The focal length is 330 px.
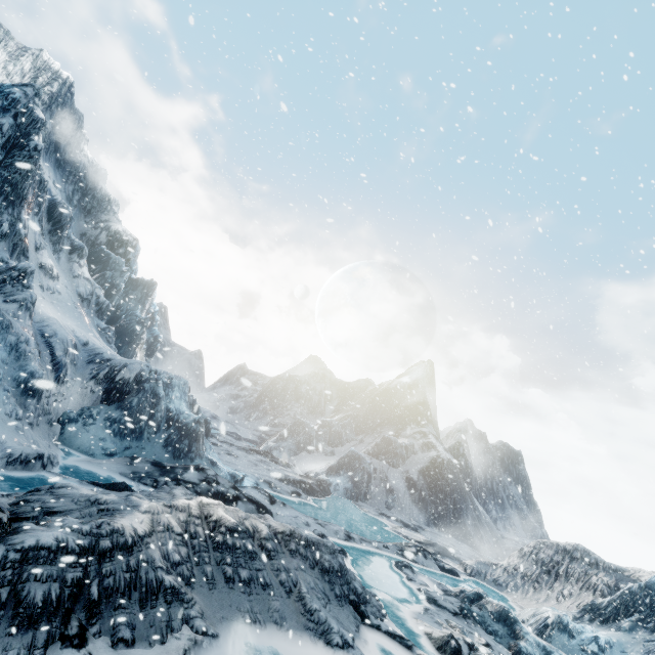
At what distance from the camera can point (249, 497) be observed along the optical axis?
59.5ft

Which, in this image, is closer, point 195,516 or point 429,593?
point 195,516

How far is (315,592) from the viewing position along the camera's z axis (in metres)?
10.2

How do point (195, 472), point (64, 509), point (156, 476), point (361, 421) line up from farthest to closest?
point (361, 421), point (195, 472), point (156, 476), point (64, 509)

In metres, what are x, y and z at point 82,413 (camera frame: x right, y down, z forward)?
(-13.32, 4.70, 17.80)

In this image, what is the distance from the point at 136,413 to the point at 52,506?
1232 cm

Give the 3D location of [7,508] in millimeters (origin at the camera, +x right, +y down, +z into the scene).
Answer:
(-7671, 4333, 7855)

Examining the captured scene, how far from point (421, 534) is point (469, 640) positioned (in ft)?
77.1

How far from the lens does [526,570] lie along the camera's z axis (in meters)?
25.4

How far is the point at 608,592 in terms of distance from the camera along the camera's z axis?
21969 millimetres

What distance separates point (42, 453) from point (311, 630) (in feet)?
36.2

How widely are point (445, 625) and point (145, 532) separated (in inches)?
477

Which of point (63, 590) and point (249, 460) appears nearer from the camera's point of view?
point (63, 590)

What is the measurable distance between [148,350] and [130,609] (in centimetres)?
3725

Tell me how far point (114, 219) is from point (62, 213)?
1107 centimetres

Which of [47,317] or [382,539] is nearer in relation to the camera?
[47,317]

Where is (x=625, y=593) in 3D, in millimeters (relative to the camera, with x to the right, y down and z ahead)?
(17948, 15978, 19703)

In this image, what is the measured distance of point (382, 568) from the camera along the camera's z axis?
61.6ft

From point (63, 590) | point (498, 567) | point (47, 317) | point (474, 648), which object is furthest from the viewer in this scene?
point (498, 567)

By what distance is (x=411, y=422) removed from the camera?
66.2m

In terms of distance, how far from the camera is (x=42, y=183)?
2578 cm

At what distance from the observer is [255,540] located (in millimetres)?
10883

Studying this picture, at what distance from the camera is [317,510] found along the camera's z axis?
27.2 metres
